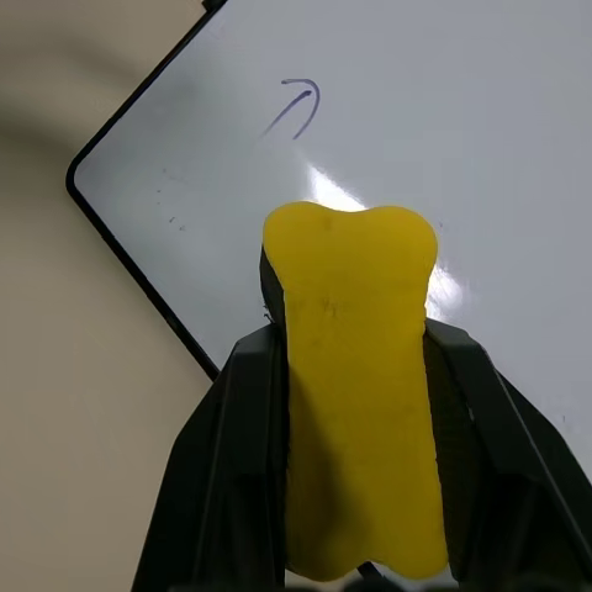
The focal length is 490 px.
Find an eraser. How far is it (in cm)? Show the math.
Location: (359, 382)
Endpoints: (347, 211), (359, 566)
Apparent size = √((359 - 347)² + (566 - 211)²) = 355 px
Physical size ≈ 6.4 cm
Depth = focal length × physical size / apparent size = 490 × 6.4 / 355 = 8.8 cm
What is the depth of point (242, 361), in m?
0.081
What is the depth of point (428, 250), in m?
0.096
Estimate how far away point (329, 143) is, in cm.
18.9
